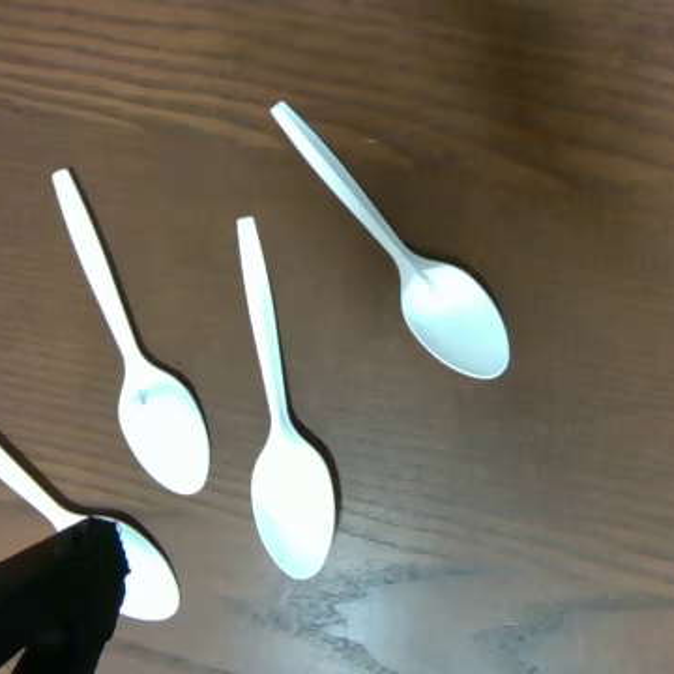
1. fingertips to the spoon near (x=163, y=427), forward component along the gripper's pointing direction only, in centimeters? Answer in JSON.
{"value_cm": 16.7}
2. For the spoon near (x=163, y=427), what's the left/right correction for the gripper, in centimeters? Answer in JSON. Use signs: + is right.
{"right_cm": -11.2}
